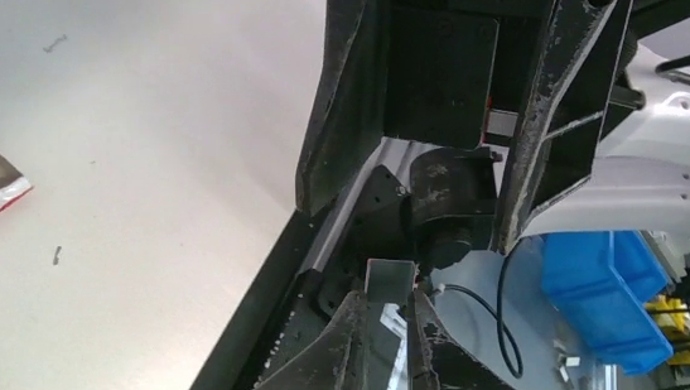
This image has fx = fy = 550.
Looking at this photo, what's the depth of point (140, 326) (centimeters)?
That's 35.3 cm.

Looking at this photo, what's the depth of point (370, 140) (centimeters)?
That's 18.8 cm.

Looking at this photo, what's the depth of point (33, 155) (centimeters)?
That's 35.1 cm.

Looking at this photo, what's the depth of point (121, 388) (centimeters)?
That's 33.0 cm.

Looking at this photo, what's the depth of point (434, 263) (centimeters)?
That's 44.1 cm.

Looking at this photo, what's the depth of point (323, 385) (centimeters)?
That's 8.2 cm.

